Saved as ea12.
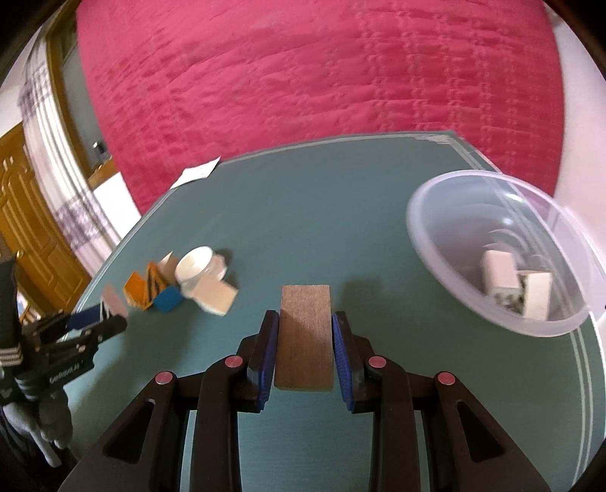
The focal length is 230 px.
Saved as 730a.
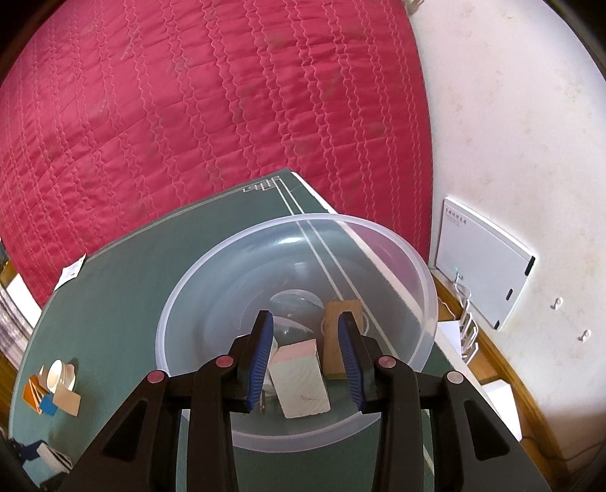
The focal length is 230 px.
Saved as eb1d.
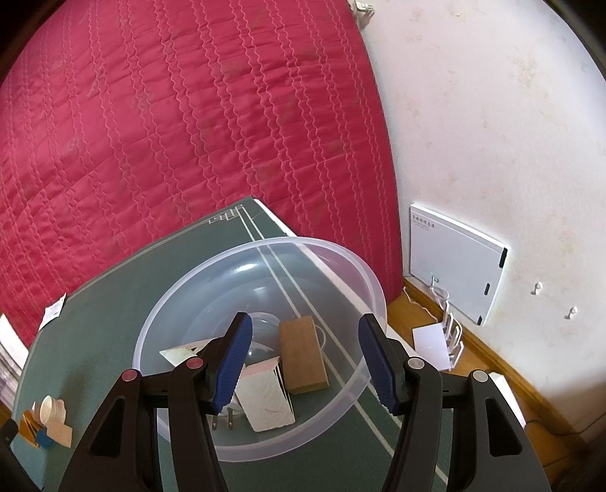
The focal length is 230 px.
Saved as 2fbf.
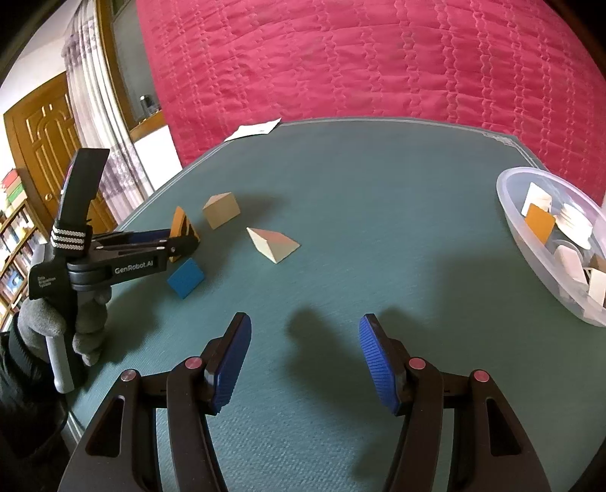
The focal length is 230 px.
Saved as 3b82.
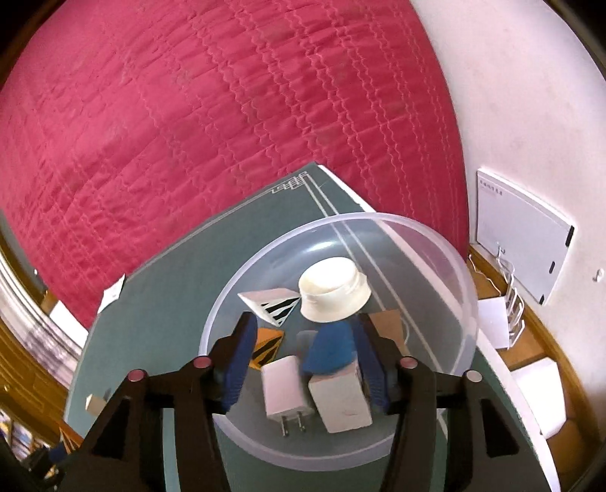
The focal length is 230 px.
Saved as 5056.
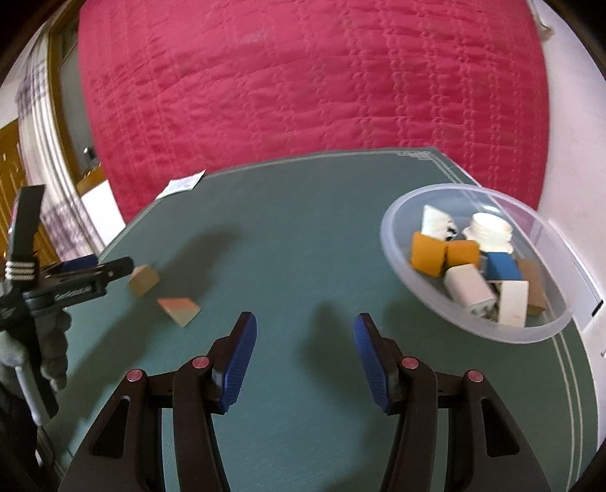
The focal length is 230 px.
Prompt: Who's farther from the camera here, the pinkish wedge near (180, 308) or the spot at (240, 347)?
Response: The pinkish wedge near (180, 308).

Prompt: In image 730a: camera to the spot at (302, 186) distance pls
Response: 42.3 cm.

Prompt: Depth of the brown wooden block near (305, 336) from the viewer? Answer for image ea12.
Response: 11.2 cm.

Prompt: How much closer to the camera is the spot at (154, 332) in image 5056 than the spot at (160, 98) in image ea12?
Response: 31.5 cm.

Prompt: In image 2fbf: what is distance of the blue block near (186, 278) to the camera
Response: 18.3 cm.

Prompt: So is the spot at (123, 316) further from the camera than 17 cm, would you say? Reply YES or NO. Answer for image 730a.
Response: YES.

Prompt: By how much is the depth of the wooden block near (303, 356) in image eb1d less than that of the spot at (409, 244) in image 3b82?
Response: 4.6 cm.

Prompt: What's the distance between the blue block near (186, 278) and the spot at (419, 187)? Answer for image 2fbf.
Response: 25.8 cm.

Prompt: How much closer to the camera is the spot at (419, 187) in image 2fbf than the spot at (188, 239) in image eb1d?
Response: 20.0 cm.

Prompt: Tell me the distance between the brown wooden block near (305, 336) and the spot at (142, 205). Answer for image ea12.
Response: 104.2 cm.

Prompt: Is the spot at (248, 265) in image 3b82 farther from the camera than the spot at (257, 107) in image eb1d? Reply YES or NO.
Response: NO.

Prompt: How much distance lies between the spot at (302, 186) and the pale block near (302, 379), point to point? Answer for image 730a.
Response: 36.1 cm.

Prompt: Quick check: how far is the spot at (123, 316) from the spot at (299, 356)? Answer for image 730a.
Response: 26.4 cm.

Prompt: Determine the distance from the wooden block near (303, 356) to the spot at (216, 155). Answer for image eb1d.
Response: 52.9 cm.

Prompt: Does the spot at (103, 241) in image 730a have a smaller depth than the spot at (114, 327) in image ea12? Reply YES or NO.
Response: NO.

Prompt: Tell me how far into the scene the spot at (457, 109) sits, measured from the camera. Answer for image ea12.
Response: 41.3 cm.

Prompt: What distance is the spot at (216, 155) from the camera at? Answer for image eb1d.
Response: 51.4 cm.

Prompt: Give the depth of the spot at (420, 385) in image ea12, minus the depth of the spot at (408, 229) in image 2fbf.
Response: -12.3 cm.

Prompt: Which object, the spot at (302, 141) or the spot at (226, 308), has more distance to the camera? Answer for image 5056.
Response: The spot at (302, 141).

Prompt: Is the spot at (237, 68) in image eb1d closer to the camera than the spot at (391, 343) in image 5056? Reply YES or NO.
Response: NO.

